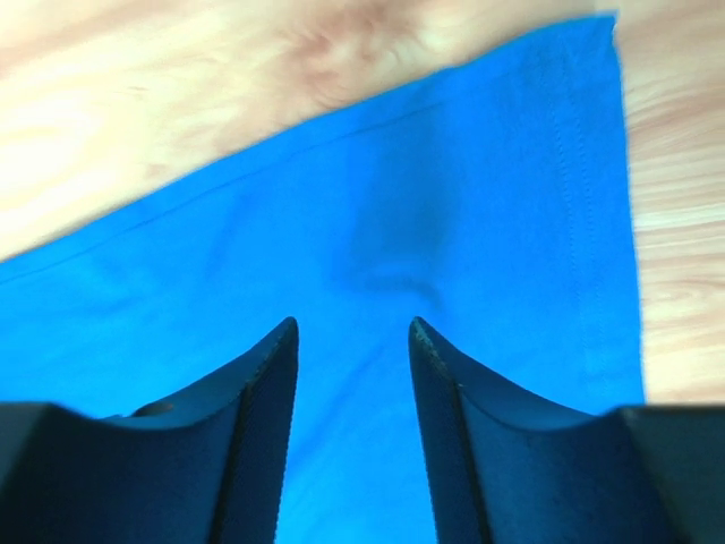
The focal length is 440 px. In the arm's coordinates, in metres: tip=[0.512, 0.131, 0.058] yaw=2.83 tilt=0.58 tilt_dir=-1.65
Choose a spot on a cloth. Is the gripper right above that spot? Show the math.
Cloth: at (459, 201)
Going straight down, the gripper lands at: (365, 301)
Gap right in the picture ≈ 0.033 m
Gap up in the picture ≈ 0.040 m
Picture right, in the arm's axes = (cos(yaw), sin(yaw)) = (cos(2.83), sin(2.83)) = (-0.952, 0.307)
Picture up, in the arm's axes = (-sin(yaw), cos(yaw)) = (-0.307, -0.952)
Move = gap right × picture right + gap up × picture up = 0.033 × (-0.952, 0.307) + 0.040 × (-0.307, -0.952) = (-0.044, -0.028) m
Goal = tip + move = (0.512, 0.131) + (-0.044, -0.028) = (0.468, 0.103) m
Distance to move = √((-0.044)² + (-0.028)²) = 0.052 m
Lined up (within 0.02 m)? 0.052 ≥ 0.02, so no
